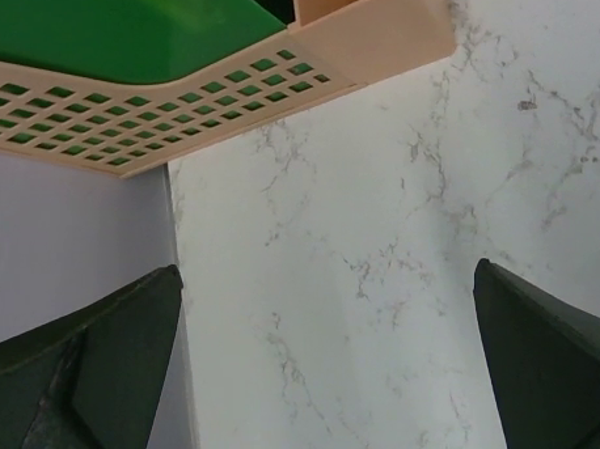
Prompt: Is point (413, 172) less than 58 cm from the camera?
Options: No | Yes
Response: Yes

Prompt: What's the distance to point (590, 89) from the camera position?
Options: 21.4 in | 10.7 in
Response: 10.7 in

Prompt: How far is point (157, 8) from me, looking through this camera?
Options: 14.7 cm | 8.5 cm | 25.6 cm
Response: 25.6 cm

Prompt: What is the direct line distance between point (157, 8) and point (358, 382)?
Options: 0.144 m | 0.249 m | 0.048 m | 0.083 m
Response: 0.249 m

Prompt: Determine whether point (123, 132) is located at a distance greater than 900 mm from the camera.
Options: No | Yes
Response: No

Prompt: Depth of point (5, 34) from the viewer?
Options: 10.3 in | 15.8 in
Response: 10.3 in

